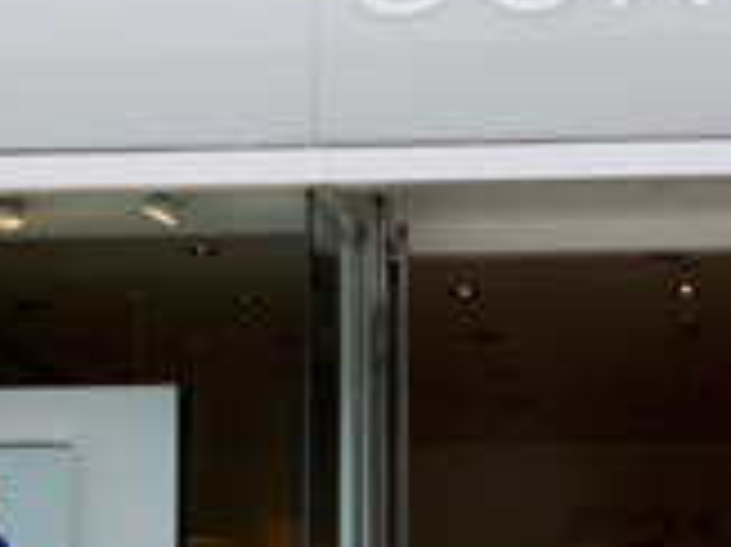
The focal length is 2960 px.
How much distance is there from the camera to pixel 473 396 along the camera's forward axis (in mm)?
11991

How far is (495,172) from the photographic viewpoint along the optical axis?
6114mm

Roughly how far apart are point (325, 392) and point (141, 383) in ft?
1.28

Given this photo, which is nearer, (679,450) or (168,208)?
(168,208)

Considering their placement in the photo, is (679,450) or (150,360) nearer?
(150,360)

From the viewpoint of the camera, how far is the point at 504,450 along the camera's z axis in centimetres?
1414

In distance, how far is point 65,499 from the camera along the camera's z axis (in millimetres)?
6378

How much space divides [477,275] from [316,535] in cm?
148

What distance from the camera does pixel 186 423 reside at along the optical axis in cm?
631

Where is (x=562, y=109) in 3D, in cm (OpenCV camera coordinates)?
(41, -34, 613)

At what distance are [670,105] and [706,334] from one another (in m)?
4.12

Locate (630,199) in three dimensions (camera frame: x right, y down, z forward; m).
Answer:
(0.57, -0.16, 6.37)

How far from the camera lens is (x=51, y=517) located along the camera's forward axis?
20.9 feet

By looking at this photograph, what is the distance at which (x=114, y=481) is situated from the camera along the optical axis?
6.33m

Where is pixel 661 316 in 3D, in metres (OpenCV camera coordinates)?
(0.96, 0.14, 9.56)

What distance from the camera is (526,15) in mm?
6167

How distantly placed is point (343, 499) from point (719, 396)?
6.09m

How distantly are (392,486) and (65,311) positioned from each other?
850 mm

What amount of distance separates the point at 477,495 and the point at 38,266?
822cm

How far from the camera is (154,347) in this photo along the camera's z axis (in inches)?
250
